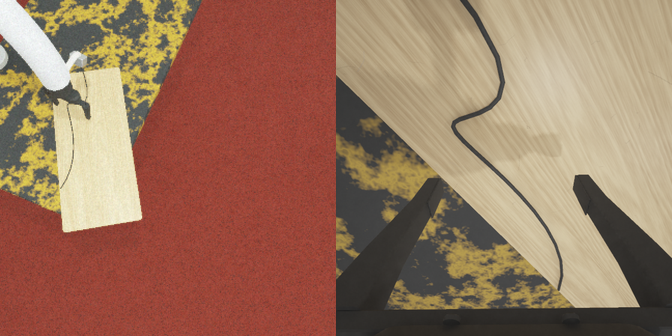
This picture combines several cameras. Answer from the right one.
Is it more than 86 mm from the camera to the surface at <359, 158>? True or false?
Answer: true
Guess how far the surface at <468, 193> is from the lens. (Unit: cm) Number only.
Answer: 19.7
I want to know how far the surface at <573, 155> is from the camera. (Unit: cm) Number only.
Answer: 17.5
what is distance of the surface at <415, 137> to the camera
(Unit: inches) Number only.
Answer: 6.6
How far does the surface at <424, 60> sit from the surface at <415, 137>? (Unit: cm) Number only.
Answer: 5.9
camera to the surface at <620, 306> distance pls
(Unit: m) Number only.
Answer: 0.294
